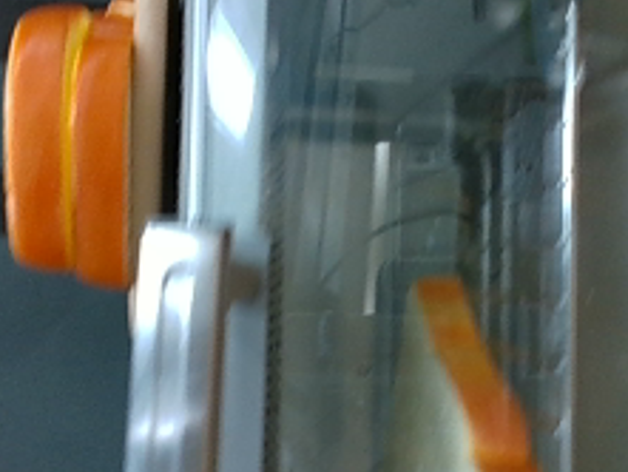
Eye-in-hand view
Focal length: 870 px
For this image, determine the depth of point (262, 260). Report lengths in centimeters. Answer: approximately 25.5 cm
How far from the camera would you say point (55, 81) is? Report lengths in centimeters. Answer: approximately 32.7 cm
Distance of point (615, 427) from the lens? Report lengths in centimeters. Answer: approximately 25.8 cm
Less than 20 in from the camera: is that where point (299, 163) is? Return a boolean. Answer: true
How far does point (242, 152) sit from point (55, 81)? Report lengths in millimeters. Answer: approximately 102 mm
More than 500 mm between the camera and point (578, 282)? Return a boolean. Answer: false
